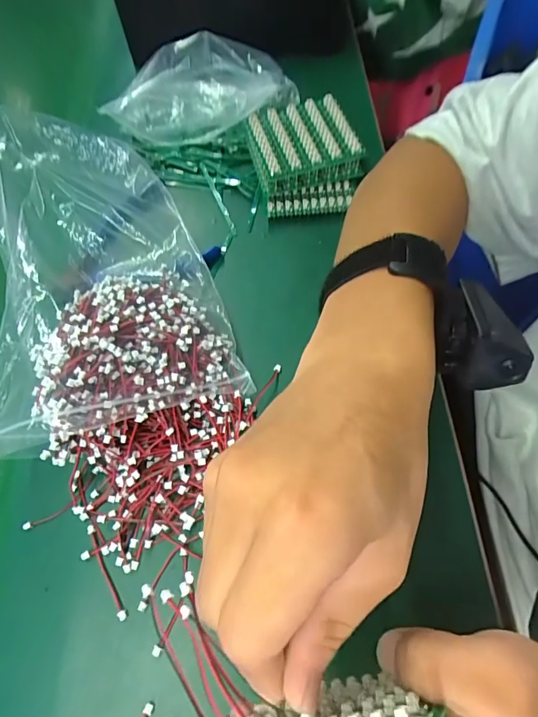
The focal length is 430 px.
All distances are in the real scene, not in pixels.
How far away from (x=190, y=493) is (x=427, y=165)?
0.838 feet

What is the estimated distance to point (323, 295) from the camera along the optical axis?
22.4 centimetres

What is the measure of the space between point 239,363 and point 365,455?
0.606ft

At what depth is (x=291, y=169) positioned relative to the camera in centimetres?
36.8

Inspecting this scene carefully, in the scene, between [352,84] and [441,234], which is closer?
[441,234]

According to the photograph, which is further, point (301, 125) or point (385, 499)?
point (301, 125)

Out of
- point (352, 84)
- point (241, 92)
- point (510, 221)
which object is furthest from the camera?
point (352, 84)

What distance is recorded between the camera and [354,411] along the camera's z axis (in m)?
0.15

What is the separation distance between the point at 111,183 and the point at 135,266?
6.5 centimetres

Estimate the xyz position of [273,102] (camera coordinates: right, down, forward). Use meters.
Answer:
(0.004, -0.243, 0.411)

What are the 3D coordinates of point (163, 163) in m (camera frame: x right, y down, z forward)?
(-0.102, -0.189, 0.421)

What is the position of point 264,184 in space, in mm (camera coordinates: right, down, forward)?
(-4, -152, 377)

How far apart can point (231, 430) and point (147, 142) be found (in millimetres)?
300

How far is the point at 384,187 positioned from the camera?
0.30 meters

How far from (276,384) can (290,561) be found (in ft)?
0.67

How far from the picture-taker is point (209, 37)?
39.1cm

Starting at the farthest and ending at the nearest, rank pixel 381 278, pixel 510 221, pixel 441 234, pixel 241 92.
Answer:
pixel 241 92
pixel 441 234
pixel 510 221
pixel 381 278

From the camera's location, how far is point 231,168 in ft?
1.35

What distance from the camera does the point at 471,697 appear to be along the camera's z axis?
0.449 ft

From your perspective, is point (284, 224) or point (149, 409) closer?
point (149, 409)

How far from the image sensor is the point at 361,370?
0.17m

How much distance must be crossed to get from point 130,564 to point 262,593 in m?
0.18

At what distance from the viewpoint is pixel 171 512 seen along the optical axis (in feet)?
0.89
